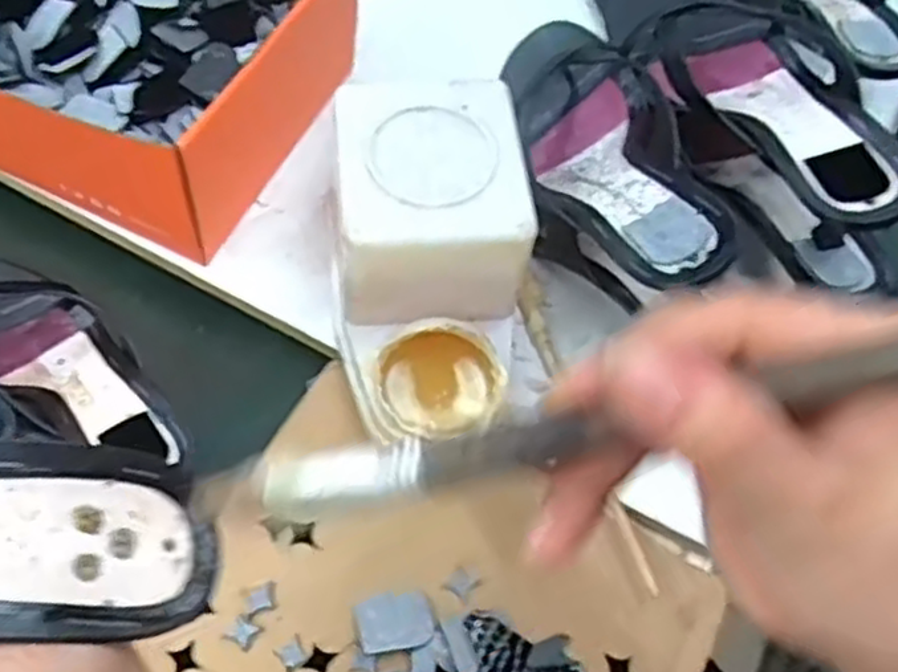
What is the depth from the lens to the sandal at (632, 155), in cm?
49.8
